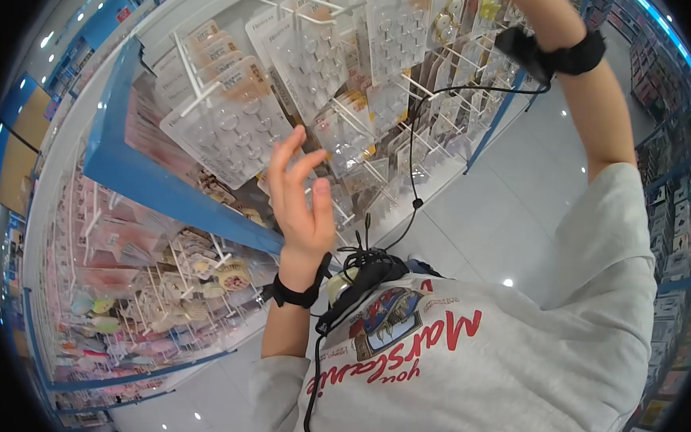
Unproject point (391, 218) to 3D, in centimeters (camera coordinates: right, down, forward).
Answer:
(24.5, 1.5, 127.4)

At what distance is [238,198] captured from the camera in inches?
22.04

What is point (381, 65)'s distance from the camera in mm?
368

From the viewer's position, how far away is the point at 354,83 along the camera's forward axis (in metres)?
0.493

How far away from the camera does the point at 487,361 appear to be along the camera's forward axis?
15.2 cm

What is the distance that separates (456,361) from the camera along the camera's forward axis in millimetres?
173

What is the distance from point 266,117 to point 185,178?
0.754 ft

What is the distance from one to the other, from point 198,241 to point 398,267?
1.548 ft

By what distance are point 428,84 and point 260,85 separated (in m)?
0.447

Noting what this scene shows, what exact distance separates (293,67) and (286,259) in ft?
0.857

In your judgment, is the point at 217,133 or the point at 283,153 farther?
the point at 217,133

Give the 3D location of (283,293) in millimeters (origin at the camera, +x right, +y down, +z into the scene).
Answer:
(-80, 99, 293)

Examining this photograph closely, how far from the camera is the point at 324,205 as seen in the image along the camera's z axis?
22.4 cm

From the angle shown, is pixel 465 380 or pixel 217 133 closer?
pixel 465 380

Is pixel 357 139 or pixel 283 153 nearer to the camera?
pixel 283 153

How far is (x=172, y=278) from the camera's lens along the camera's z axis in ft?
1.503

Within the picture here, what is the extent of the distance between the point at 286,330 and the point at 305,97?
0.351 metres

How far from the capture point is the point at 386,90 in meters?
0.515

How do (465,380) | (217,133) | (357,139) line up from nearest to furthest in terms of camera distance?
1. (465,380)
2. (217,133)
3. (357,139)

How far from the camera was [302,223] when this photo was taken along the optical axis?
0.733ft

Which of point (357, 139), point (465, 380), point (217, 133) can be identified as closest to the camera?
point (465, 380)

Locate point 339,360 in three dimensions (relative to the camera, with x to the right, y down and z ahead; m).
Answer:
(-0.008, 0.167, 0.246)

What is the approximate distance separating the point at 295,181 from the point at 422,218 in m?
1.292
